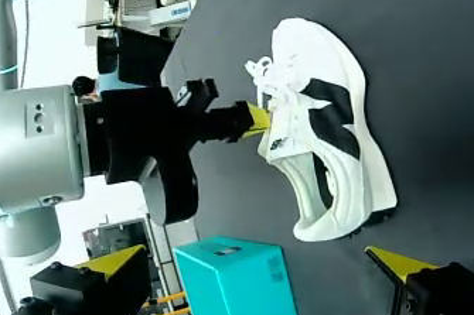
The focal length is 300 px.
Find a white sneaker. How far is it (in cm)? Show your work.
Location: (313, 82)
Edges: (261, 142), (363, 115)
Apparent size = sqrt((363 - 261)^2 + (142 - 115)^2) = 106 px
Actual size: about 12.5 cm
Depth = focal length * actual size / apparent size = 300 * 12.5 / 106 = 35.4 cm
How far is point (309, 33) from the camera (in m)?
0.358
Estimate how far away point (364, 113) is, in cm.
34.0
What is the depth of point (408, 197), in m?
0.308
